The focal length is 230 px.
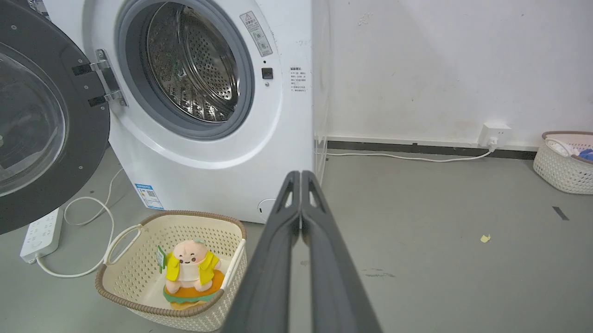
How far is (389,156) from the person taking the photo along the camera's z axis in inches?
40.94

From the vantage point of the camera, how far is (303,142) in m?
0.514

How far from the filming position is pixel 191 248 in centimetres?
50.4

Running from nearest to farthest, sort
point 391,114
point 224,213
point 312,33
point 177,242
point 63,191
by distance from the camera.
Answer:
point 312,33 → point 63,191 → point 177,242 → point 224,213 → point 391,114

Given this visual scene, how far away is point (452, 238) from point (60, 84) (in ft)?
3.492

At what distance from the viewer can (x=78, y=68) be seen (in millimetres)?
483

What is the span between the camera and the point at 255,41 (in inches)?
17.17

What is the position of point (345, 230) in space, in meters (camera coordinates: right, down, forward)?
(0.161, 0.210, 0.718)

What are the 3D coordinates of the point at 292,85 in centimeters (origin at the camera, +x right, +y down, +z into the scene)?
(-0.5, -15.6, 44.8)

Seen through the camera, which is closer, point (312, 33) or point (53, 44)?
point (312, 33)

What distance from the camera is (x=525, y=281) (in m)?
0.537

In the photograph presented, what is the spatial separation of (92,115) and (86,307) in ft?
1.593

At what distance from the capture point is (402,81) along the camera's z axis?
0.889 m

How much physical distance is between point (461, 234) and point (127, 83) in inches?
39.88

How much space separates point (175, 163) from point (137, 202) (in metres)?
0.394

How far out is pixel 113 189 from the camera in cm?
95.9

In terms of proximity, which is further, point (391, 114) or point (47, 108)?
point (391, 114)
